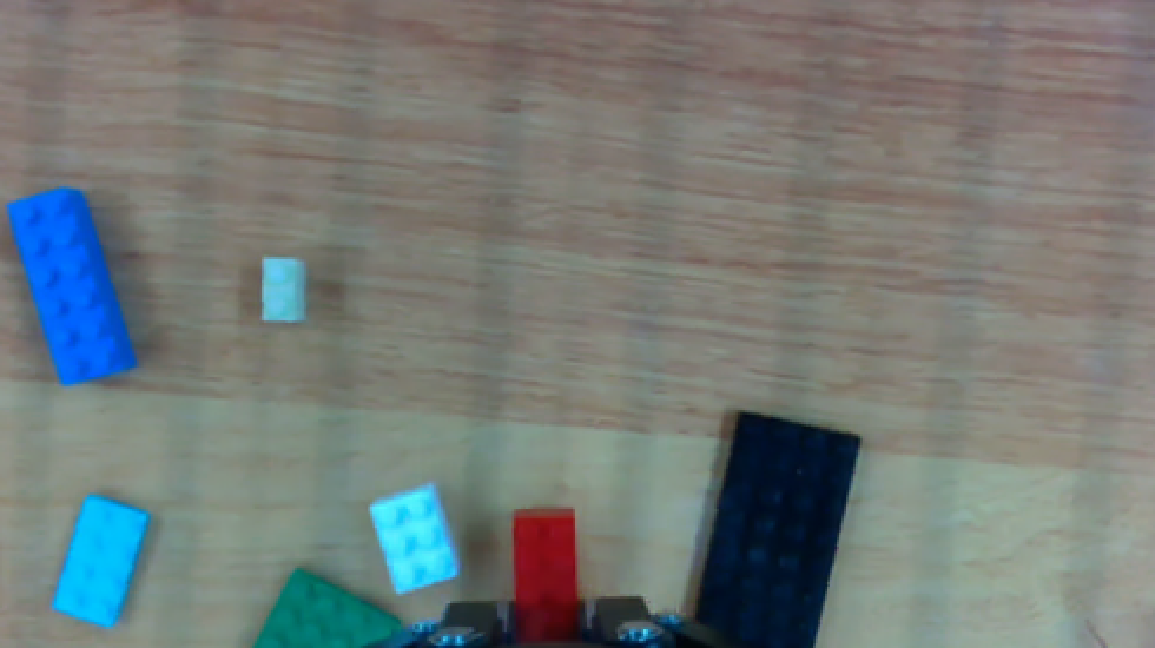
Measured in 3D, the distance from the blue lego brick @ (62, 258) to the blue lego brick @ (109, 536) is 73 millimetres.
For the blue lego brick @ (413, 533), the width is 16 millimetres.
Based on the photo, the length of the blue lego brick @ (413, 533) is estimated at 24 millimetres.
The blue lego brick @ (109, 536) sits 281 millimetres from the camera.
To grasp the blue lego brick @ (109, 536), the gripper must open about 17 millimetres.
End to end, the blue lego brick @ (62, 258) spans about 48 millimetres.
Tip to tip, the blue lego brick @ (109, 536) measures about 32 millimetres.
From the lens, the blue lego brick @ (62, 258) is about 270 millimetres away.
